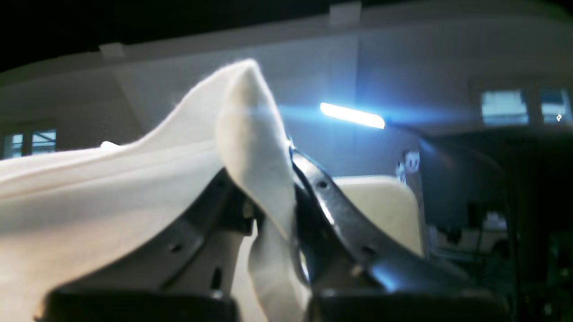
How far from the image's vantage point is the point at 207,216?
2.89 inches

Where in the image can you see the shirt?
(112, 188)

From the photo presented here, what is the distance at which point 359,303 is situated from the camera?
0.126 feet

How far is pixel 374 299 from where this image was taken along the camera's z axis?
38 mm

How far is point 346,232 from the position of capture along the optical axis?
0.065 meters

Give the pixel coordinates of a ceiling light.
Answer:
(352, 116)

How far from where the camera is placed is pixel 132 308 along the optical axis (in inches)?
1.46

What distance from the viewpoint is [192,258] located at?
0.191 ft
